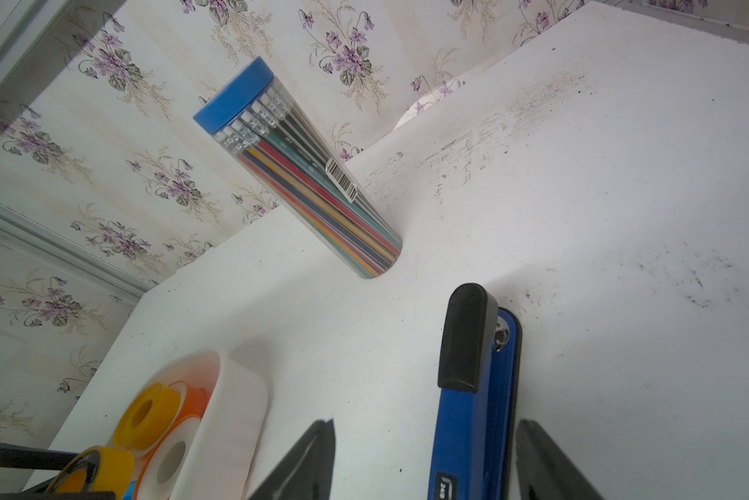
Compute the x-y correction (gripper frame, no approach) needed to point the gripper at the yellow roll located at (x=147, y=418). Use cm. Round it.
26 to the left, 16 down

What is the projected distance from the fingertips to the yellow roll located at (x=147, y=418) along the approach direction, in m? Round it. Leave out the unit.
0.13

